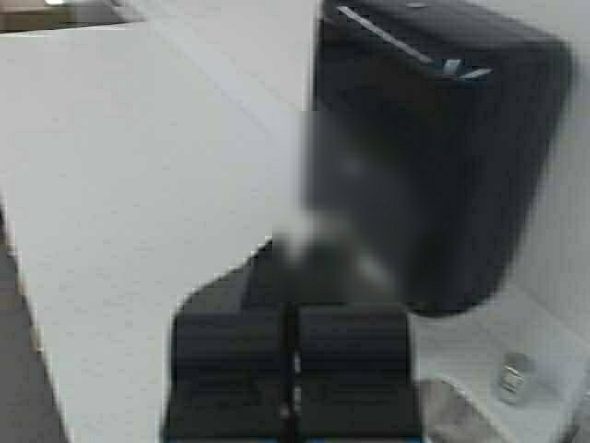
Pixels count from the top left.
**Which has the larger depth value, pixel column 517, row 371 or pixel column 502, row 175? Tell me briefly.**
The farther one is pixel column 517, row 371.

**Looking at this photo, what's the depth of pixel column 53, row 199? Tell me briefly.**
That's 1016 mm.

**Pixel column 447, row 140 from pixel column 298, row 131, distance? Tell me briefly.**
Around 604 mm.

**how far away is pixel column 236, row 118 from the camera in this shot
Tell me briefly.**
About 1320 mm.

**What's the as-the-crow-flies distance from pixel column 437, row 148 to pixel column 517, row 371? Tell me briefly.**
Approximately 323 mm.

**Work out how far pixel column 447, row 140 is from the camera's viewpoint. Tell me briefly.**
Approximately 564 mm.

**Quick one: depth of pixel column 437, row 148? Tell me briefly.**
About 568 mm.

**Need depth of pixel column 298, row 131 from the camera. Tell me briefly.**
The depth is 1140 mm.

